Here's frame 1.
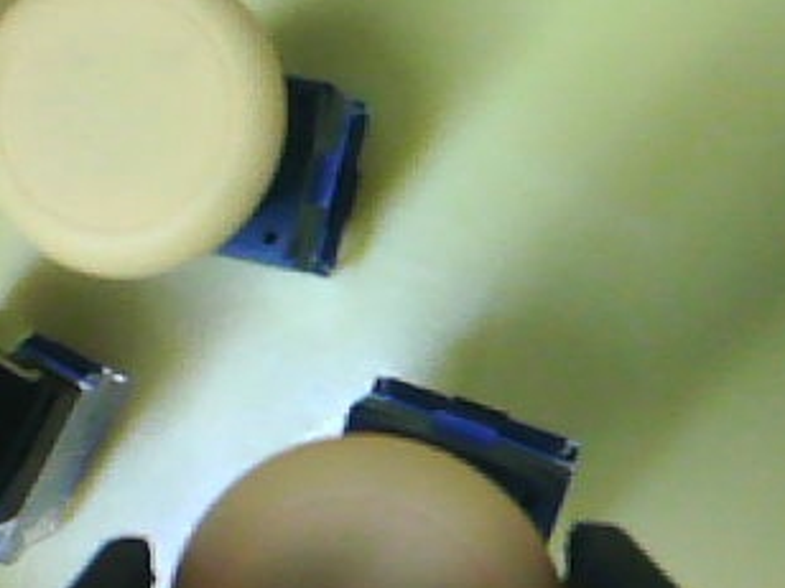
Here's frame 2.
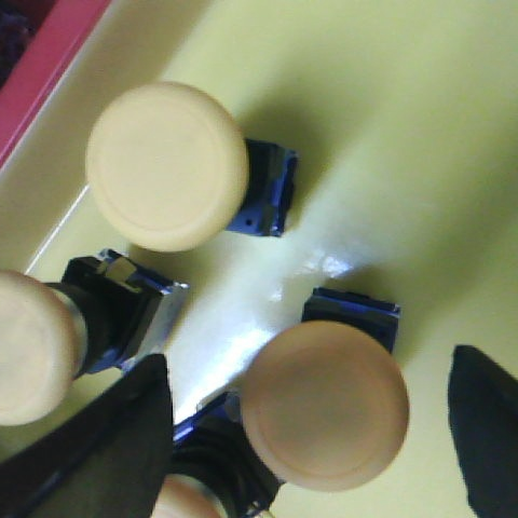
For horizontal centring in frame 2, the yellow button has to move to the right.
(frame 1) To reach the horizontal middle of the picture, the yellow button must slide right.
